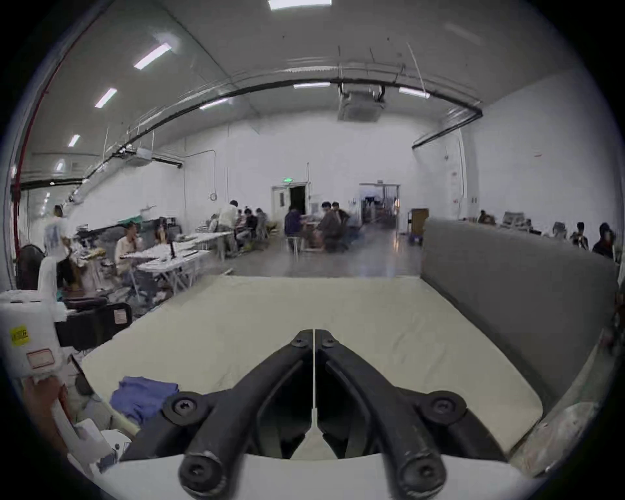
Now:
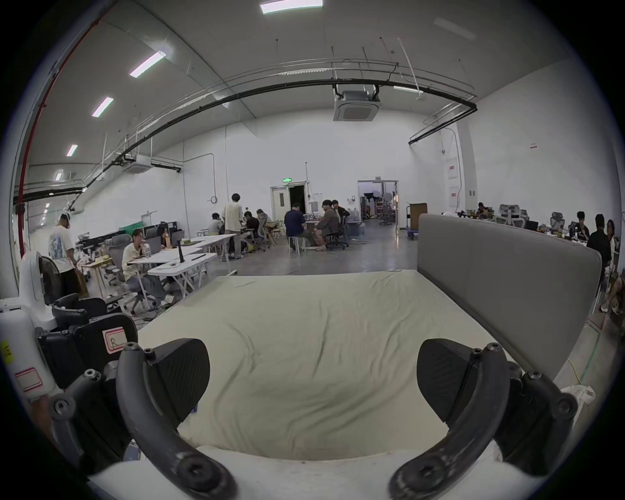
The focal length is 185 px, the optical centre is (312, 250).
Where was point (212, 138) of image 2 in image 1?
[215, 134]
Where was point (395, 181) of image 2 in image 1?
[397, 186]
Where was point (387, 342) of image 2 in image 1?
[389, 356]
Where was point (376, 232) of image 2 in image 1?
[376, 236]
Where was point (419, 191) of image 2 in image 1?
[421, 196]
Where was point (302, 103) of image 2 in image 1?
[307, 103]
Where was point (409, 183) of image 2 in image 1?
[411, 187]
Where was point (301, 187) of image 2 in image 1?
[302, 187]
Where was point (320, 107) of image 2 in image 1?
[324, 106]
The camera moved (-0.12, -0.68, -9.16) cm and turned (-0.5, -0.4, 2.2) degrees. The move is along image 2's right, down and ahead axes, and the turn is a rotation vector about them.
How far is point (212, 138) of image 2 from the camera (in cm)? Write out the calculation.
In image 1: (215, 134)
Lens distortion: too large to triangulate
Depth by eye ≈ 662.9 cm
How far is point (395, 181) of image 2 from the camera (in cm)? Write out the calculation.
In image 1: (397, 186)
Lens distortion: too large to triangulate
Depth by eye ≈ 677.3 cm
